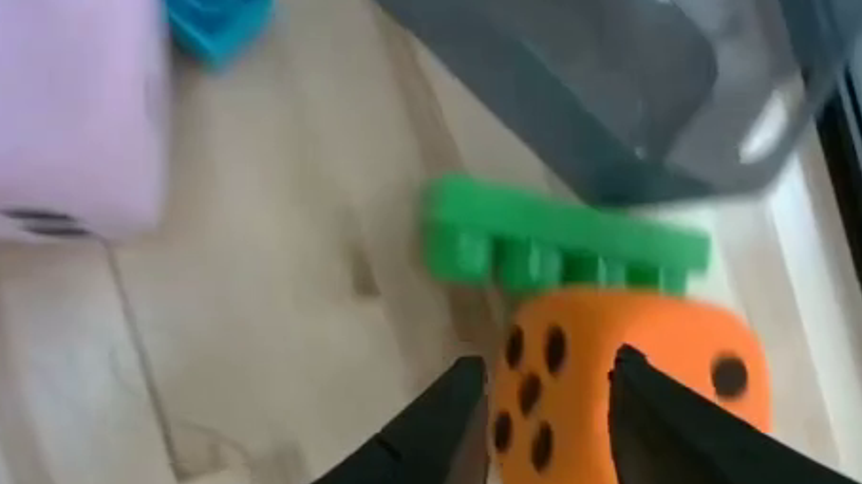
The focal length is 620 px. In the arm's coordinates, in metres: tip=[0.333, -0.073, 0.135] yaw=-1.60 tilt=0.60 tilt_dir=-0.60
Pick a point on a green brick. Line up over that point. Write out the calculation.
Green brick: pixel (559, 249)
Spot straight below the gripper: (395, 375)
Offset right in the picture ≈ 0.061 m
Offset up in the picture ≈ 0.051 m
Picture right, in the arm's axes = (cos(yaw), sin(yaw)) = (cos(-1.60), sin(-1.60)) = (-0.029, -1.000)
Picture up, in the arm's axes = (-sin(yaw), cos(yaw)) = (1.000, -0.029)
Move = offset right * picture right + offset up * picture up = 0.061 * (-0.029, -1.000) + 0.051 * (1.000, -0.029) = (0.049, -0.062) m
Target = tip + move = (0.333, -0.073) + (0.049, -0.062) = (0.382, -0.135) m
Distance to move = sqrt(0.049^2 + (-0.062)^2) = 0.079 m
Already lined up (within 0.02 m)? 0.079 >= 0.02, so no
